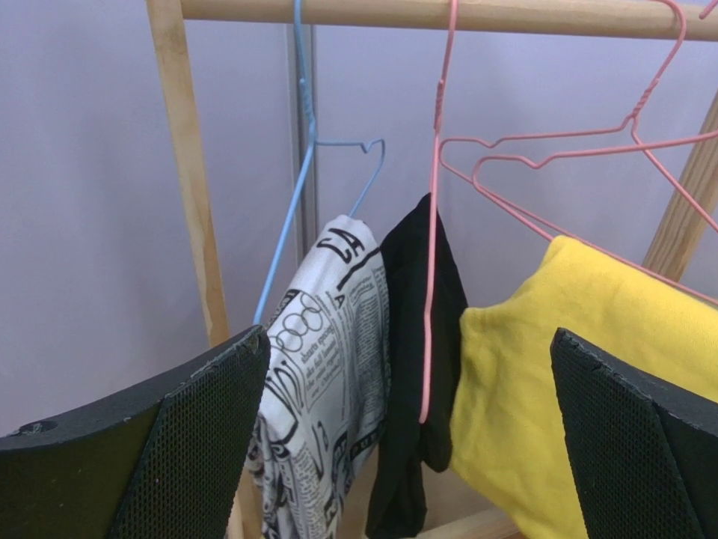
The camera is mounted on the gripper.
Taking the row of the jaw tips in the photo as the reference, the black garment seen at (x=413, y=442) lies below it.
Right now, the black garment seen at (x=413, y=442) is 25.3 centimeters from the gripper tips.
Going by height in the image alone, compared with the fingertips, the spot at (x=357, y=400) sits lower.
